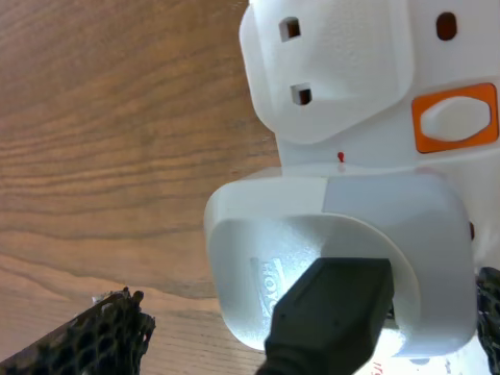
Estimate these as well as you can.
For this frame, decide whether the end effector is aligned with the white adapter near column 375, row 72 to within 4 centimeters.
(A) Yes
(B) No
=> B
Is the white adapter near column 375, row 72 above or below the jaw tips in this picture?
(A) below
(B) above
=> B
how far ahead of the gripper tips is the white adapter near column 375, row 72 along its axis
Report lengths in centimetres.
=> 1.8 centimeters
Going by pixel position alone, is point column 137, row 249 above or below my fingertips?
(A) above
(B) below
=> A
